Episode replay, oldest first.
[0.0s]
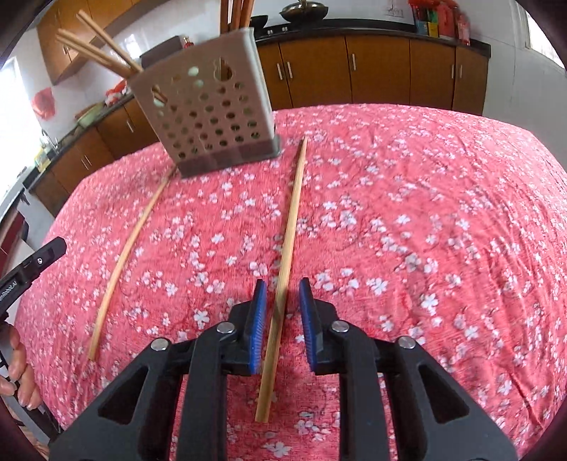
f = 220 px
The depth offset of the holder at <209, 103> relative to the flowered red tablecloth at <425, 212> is 30 millimeters.
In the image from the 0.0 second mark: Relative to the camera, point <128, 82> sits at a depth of 140 millimeters.
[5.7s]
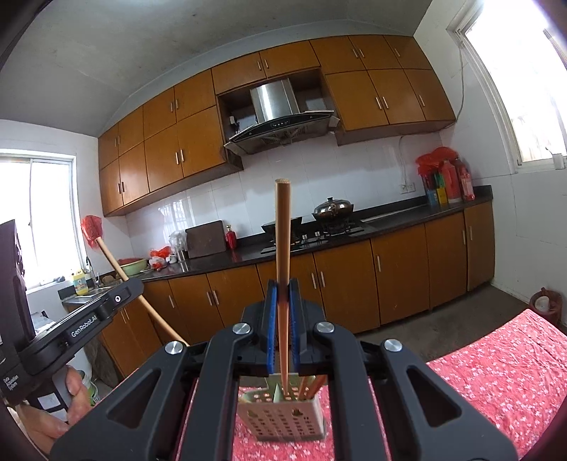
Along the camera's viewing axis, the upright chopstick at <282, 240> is 102 millimeters out.
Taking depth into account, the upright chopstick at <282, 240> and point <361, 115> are 1720 millimeters apart.
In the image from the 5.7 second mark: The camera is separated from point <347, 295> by 1396 millimeters.
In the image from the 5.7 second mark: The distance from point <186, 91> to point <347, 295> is 2185 millimeters.
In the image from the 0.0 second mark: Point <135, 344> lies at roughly 125 millimeters from the camera.
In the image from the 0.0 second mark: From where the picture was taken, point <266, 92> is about 197 millimeters away.
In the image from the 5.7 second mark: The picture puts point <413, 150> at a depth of 1752 millimeters.
